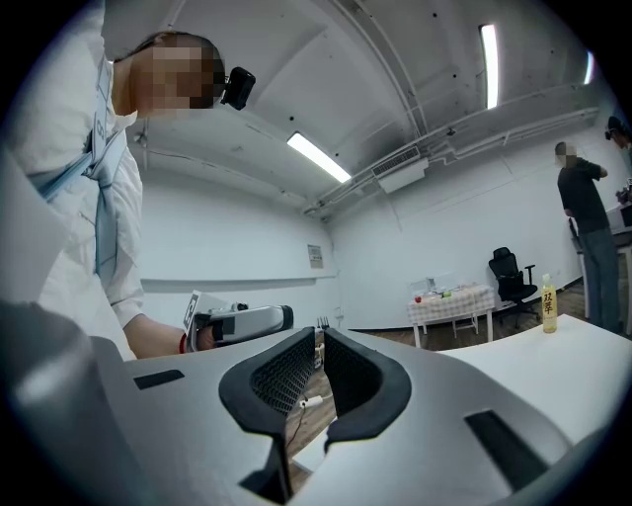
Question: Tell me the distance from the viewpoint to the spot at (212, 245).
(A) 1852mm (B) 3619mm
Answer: (A) 1852mm

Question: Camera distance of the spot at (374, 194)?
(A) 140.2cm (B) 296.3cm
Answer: (B) 296.3cm

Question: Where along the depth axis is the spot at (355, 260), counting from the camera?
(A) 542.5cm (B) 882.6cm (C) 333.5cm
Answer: (C) 333.5cm

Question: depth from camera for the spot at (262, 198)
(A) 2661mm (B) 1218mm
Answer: (A) 2661mm

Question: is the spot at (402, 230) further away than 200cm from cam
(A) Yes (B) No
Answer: (A) Yes

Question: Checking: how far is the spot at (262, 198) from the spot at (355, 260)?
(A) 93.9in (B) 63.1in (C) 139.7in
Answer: (A) 93.9in

